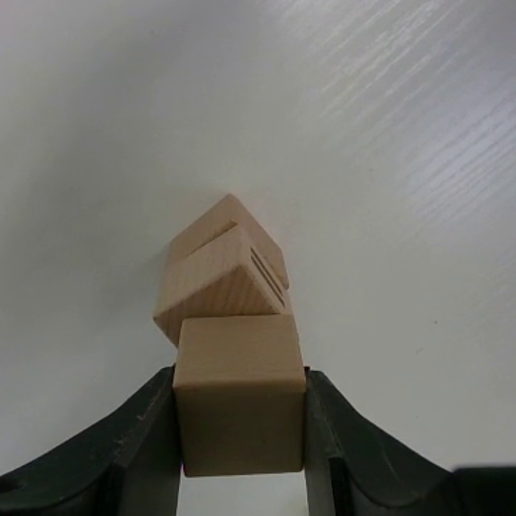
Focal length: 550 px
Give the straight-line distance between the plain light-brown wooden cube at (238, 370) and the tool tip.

About 2.0 centimetres

